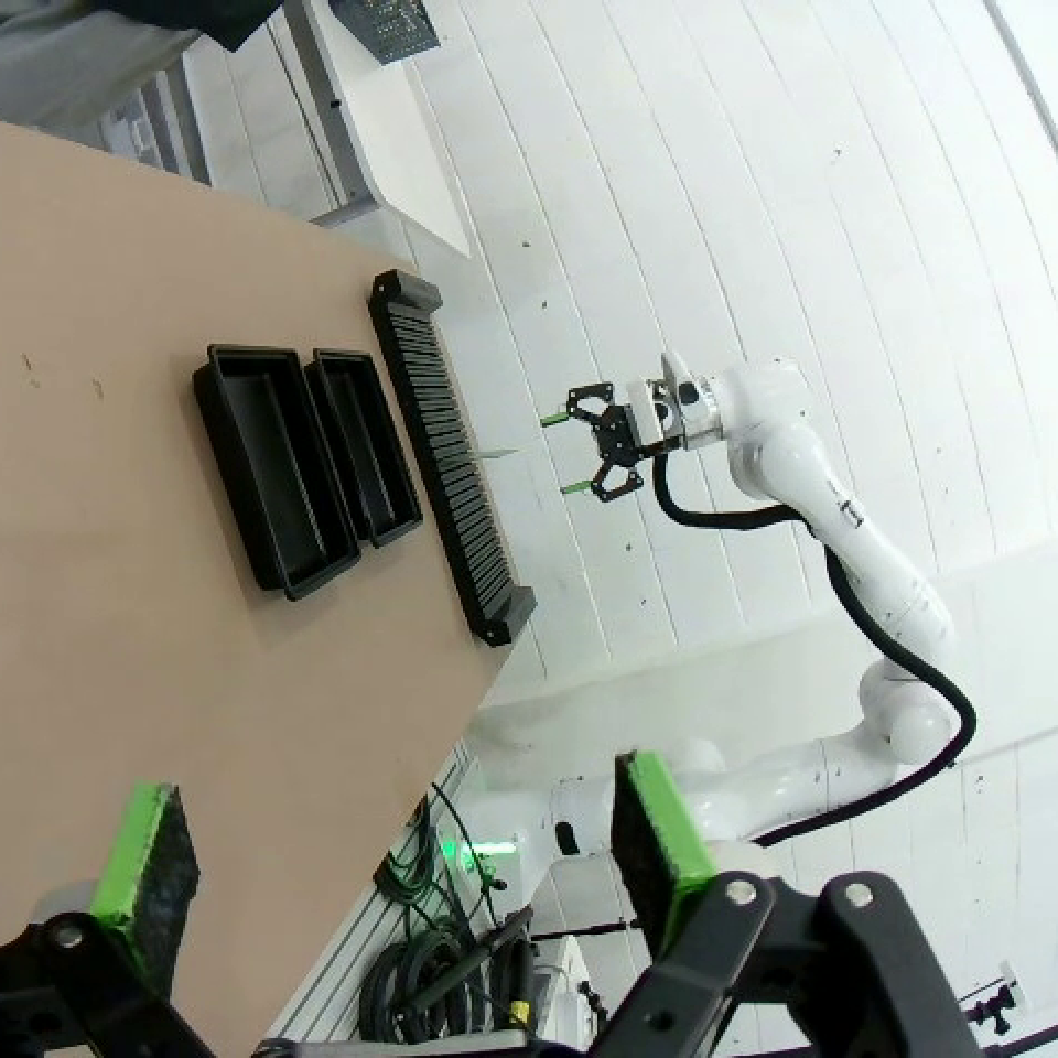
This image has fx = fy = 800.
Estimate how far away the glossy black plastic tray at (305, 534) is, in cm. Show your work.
Actual size ≈ 19.1 cm
Opposite edges: (238, 346), (314, 589)
Apparent size = √((314 − 238)² + (589 − 346)²) = 255 px
Distance from the camera = focal length × actual size ÷ apparent size = 800 × 19.1 ÷ 255 = 59.9 cm
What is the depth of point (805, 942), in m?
0.09
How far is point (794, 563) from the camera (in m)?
1.96
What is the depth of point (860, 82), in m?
1.70
